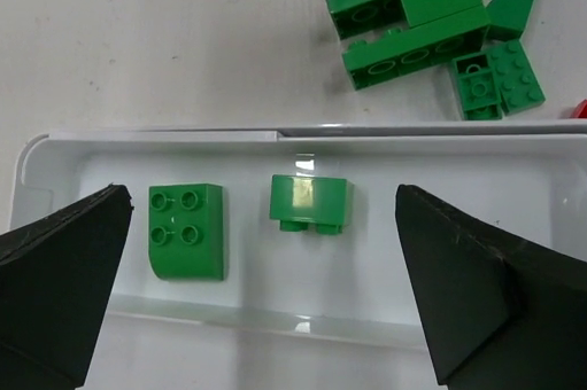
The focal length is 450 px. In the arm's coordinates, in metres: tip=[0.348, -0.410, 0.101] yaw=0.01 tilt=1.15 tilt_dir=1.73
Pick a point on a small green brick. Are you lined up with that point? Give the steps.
Small green brick: pixel (519, 87)
Where the gripper would land if lowered vertically: (292, 206)
Offset right in the picture ≈ 0.098 m
Offset up in the picture ≈ 0.051 m
Picture right, in the arm's axes = (cos(yaw), sin(yaw)) = (cos(0.01), sin(0.01)) = (1.000, 0.010)
Picture up, in the arm's axes = (-sin(yaw), cos(yaw)) = (-0.010, 1.000)
Move = offset right × picture right + offset up × picture up = 0.098 × (1.000, 0.010) + 0.051 × (-0.010, 1.000) = (0.097, 0.052) m
Goal = tip + move = (0.348, -0.410) + (0.097, 0.052) = (0.445, -0.358) m
Length of the move = √(0.097² + 0.052²) = 0.110 m
Lined up (within 0.02 m)? 0.110 ≥ 0.02, so no
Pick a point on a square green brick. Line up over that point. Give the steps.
Square green brick: pixel (430, 1)
Where the gripper would land if lowered vertically: (292, 206)
Offset right in the picture ≈ 0.062 m
Offset up in the picture ≈ 0.087 m
Picture right, in the arm's axes = (cos(yaw), sin(yaw)) = (cos(0.01), sin(0.01)) = (1.000, 0.010)
Picture up, in the arm's axes = (-sin(yaw), cos(yaw)) = (-0.010, 1.000)
Move = offset right × picture right + offset up × picture up = 0.062 × (1.000, 0.010) + 0.087 × (-0.010, 1.000) = (0.061, 0.088) m
Goal = tip + move = (0.348, -0.410) + (0.061, 0.088) = (0.409, -0.322) m
Length of the move = √(0.061² + 0.088²) = 0.107 m
Lined up before moving (within 0.02 m)? 0.107 ≥ 0.02, so no
